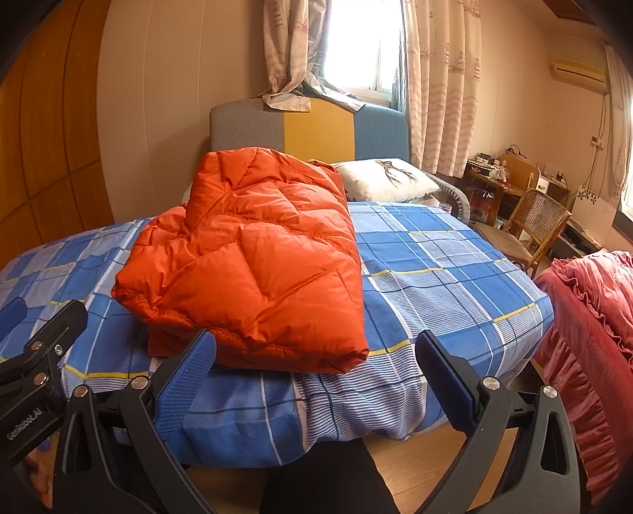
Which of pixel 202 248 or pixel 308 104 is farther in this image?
pixel 308 104

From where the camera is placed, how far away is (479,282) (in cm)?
41.3

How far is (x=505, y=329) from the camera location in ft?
1.019

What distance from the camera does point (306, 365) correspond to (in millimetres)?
222

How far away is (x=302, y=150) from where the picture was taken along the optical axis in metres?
1.138

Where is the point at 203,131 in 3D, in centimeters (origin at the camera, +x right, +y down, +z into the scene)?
(-68.3, -81.2, 121.2)

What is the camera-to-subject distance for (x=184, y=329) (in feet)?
0.624

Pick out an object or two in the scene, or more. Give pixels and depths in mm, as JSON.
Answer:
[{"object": "folded orange jacket", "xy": [253, 261], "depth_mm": 219}]

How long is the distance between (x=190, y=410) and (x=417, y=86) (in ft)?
5.535

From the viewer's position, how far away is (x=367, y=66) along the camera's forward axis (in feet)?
3.955

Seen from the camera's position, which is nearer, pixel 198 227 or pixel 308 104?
pixel 198 227

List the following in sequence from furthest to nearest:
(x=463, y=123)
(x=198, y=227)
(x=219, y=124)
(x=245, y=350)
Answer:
1. (x=463, y=123)
2. (x=219, y=124)
3. (x=198, y=227)
4. (x=245, y=350)

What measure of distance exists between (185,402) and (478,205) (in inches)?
81.13

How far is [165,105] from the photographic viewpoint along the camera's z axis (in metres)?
1.043

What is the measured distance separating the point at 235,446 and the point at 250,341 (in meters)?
0.125

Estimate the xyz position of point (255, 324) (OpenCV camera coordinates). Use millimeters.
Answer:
(-51, 49, 197)

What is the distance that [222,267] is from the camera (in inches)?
8.09

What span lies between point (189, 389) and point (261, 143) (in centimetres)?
120.8
